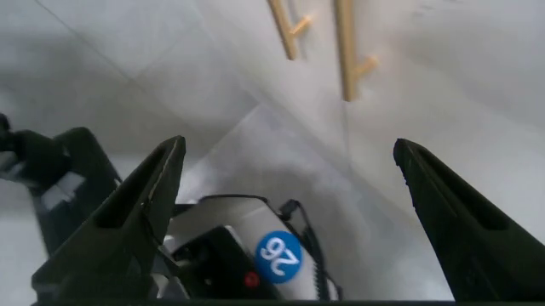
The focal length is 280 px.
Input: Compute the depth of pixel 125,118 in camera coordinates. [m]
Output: 0.751
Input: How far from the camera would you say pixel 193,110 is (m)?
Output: 0.875
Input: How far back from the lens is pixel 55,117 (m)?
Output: 0.637
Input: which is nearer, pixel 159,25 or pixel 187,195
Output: pixel 159,25
